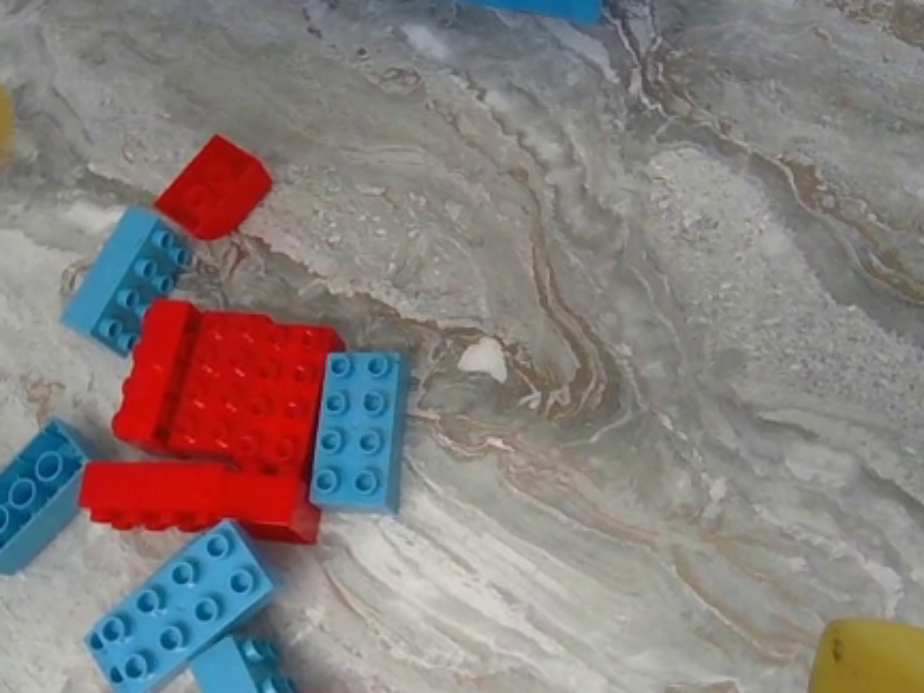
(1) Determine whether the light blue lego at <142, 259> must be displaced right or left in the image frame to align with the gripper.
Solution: right
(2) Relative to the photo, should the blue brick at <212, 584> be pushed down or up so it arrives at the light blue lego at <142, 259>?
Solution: up
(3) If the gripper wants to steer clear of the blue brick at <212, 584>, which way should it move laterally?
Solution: right
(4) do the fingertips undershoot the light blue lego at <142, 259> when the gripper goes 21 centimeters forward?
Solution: yes
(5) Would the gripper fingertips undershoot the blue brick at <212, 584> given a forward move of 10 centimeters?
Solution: yes
